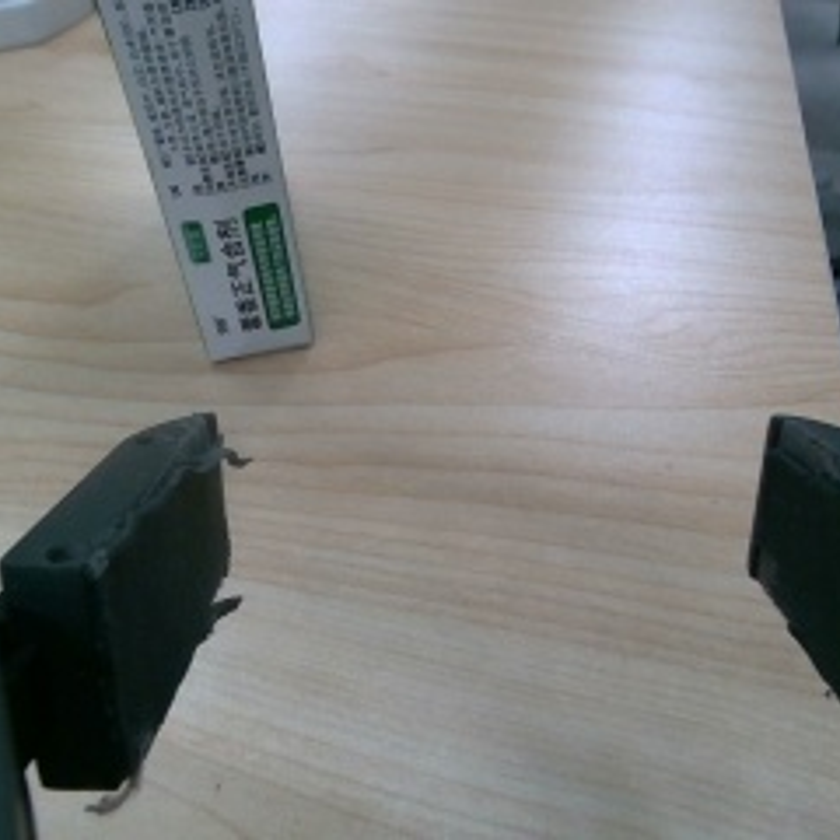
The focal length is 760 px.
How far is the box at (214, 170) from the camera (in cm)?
15.9
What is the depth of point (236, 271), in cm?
18.0
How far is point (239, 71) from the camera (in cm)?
14.8
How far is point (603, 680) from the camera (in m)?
0.141
